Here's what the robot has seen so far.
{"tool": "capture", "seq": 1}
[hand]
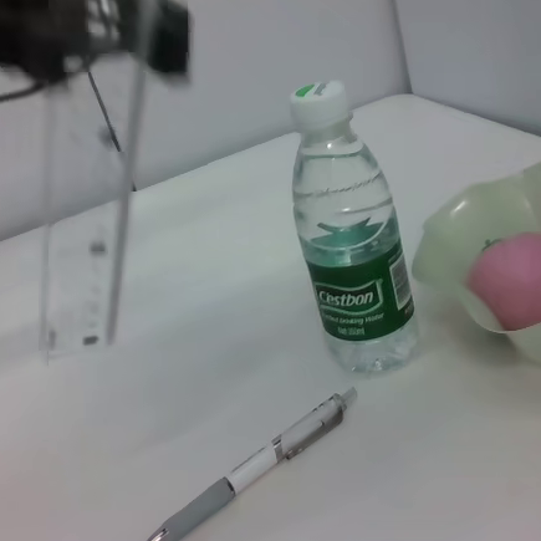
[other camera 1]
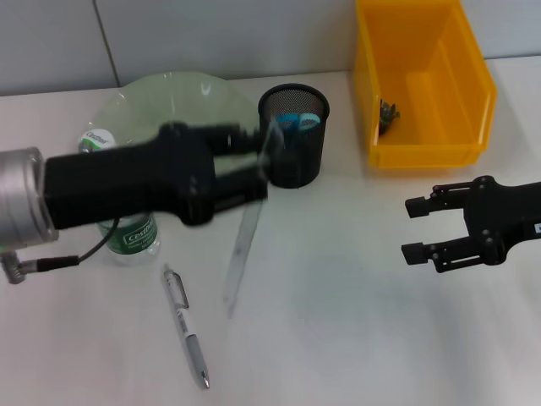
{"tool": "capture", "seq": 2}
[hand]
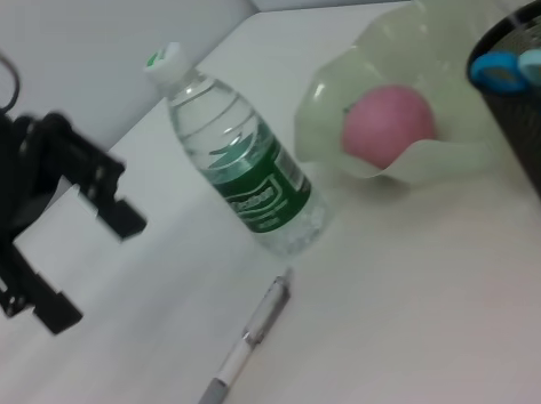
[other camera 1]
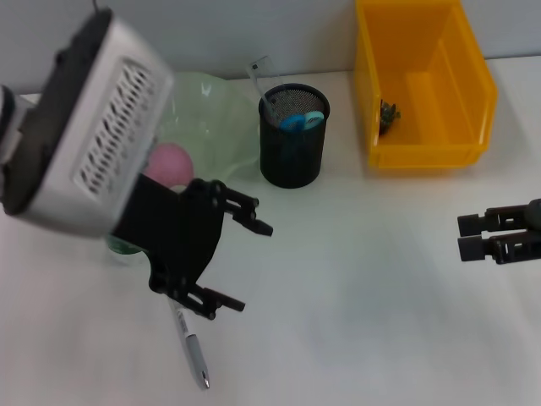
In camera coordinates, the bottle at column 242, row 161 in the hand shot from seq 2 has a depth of 47.9 centimeters.
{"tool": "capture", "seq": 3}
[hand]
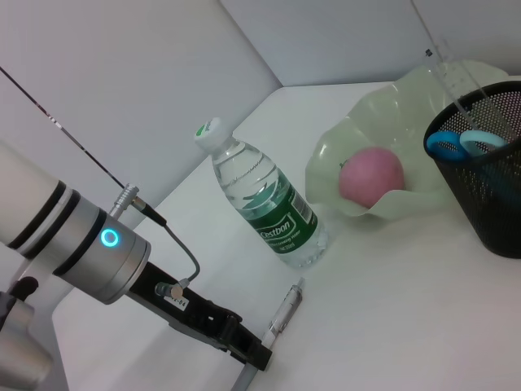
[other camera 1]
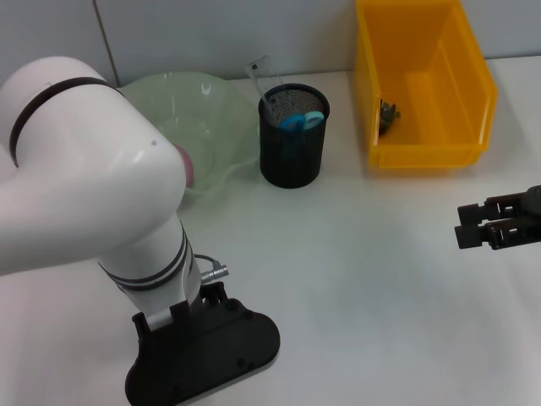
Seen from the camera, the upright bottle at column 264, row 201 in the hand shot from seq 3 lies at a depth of 47.2 centimeters.
